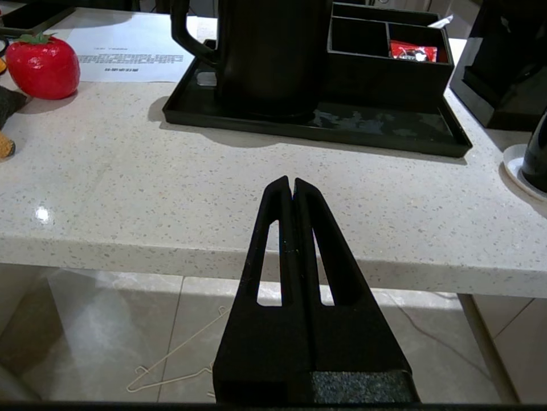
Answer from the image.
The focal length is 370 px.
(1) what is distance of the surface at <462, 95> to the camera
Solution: 0.564 m
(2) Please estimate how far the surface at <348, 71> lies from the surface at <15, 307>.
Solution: 1.291 m
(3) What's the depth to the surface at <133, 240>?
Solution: 0.319 m
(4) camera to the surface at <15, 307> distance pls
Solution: 1.190 m
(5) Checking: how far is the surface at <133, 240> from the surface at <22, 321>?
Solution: 1.162 m
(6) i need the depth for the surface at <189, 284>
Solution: 1.320 m
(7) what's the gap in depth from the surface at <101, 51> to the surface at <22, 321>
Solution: 0.591 m
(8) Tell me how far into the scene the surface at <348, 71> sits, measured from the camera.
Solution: 0.505 m
